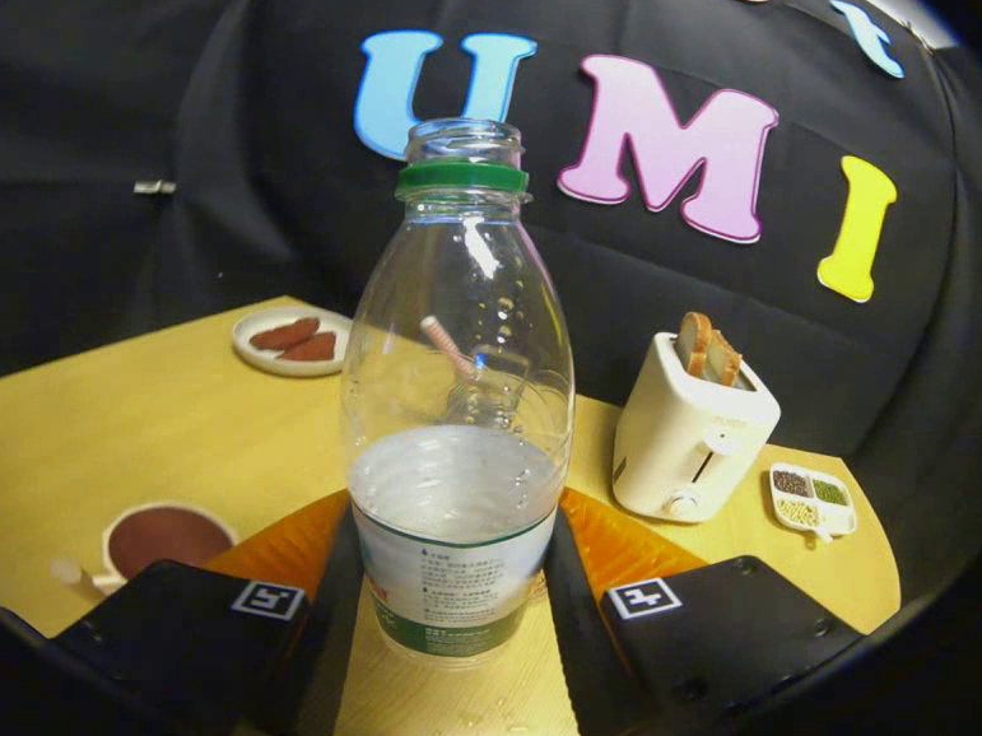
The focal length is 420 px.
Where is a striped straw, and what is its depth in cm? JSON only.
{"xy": [427, 324], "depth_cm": 9.3}
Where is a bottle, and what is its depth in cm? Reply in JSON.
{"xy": [455, 383], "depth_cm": 9.2}
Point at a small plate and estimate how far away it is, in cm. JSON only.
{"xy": [274, 317], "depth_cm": 64.8}
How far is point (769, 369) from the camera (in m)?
0.56
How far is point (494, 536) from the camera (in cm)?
9.1
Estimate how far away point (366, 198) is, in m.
0.70
